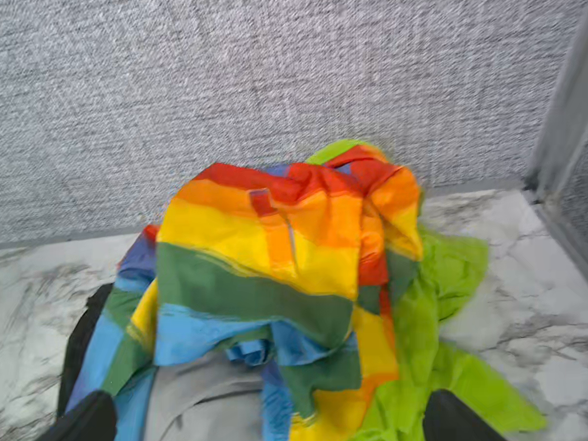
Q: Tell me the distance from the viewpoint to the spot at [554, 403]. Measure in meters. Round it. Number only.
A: 0.31
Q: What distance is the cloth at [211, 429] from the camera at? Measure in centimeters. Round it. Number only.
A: 25
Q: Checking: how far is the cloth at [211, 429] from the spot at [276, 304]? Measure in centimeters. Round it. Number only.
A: 11
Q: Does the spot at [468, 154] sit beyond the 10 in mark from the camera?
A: yes
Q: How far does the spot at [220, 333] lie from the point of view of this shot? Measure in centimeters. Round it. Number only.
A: 25
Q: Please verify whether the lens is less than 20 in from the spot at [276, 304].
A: yes
